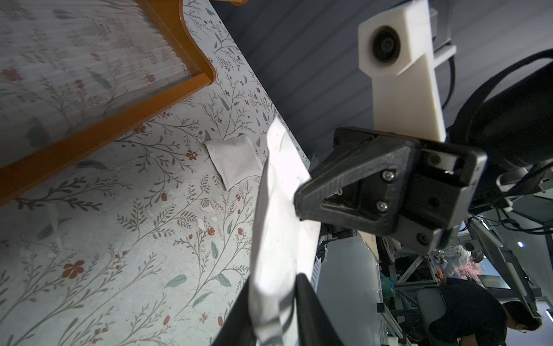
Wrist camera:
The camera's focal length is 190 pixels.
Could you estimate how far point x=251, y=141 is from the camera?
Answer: The depth is 0.443 m.
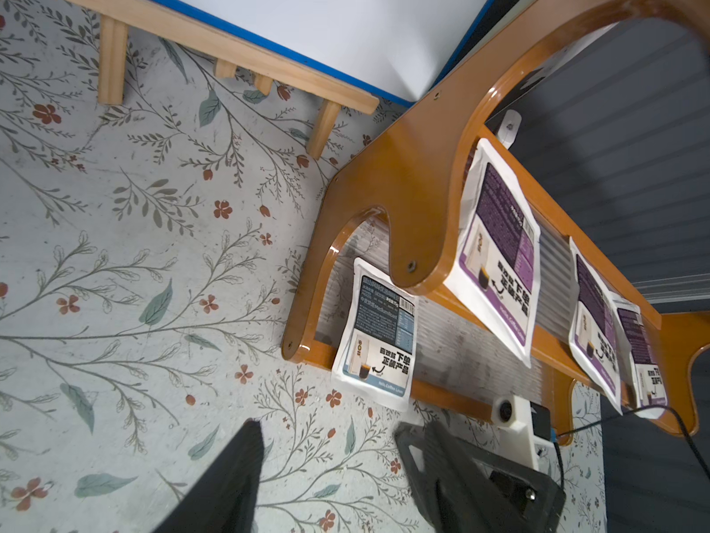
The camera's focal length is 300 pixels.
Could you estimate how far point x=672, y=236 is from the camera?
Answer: The depth is 0.617 m.
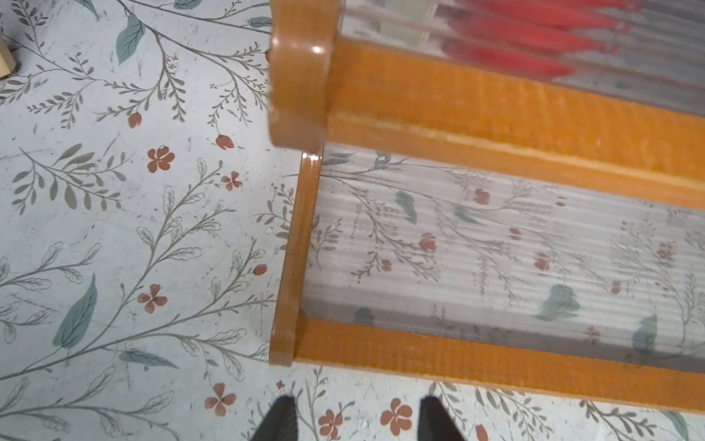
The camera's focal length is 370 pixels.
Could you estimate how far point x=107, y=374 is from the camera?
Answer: The depth is 0.194 m.
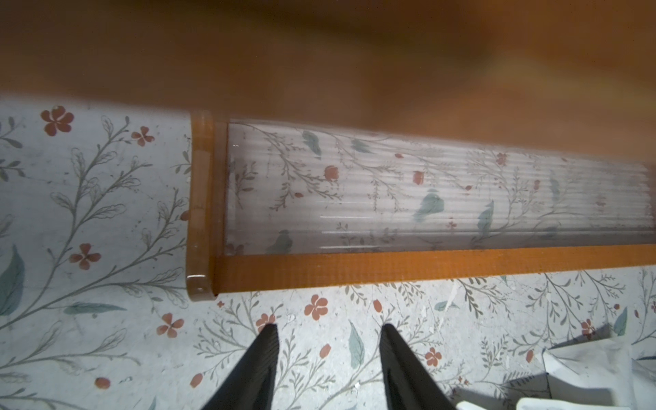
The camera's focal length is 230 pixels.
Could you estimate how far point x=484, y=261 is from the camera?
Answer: The depth is 0.178 m.
